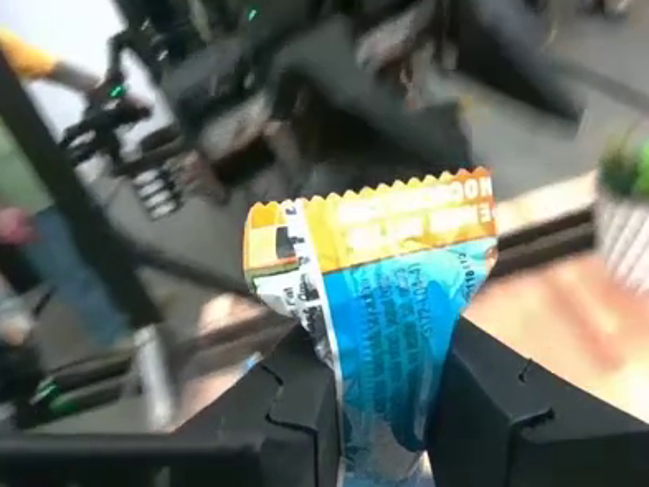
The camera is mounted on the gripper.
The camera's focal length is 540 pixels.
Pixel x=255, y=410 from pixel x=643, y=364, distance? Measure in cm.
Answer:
60.2
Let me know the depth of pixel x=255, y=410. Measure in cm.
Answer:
6.3
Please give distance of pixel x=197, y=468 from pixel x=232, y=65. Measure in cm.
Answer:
17.2
